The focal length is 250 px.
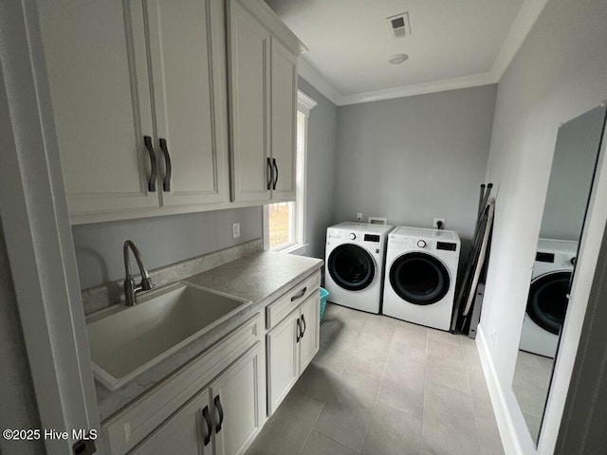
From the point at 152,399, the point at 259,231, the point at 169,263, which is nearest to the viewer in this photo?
the point at 152,399

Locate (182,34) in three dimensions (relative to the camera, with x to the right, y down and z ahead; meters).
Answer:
(-0.51, -0.81, 1.04)

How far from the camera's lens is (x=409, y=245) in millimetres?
2578

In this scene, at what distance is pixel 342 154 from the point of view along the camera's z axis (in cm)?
349

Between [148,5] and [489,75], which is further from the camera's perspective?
[489,75]

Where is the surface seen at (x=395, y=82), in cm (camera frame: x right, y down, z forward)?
(108, -170, 290)

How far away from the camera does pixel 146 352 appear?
1178 millimetres

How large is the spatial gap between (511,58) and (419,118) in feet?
3.25

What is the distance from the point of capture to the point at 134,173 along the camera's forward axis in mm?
931

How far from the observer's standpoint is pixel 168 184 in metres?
1.04

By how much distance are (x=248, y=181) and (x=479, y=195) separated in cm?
271

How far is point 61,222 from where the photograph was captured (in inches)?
14.5

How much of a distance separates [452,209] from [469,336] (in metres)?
1.41

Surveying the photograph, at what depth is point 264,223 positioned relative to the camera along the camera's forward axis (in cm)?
213

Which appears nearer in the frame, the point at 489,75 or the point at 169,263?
the point at 169,263

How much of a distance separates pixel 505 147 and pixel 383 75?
57.0 inches

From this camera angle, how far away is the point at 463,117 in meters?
2.80

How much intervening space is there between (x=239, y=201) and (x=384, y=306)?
2180 millimetres

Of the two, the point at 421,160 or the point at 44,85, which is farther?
the point at 421,160

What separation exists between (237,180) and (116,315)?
0.84 metres

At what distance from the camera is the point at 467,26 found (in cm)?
187

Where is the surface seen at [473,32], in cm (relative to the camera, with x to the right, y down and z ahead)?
(135, -154, 195)

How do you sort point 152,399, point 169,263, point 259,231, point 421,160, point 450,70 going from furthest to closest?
point 421,160
point 450,70
point 259,231
point 169,263
point 152,399
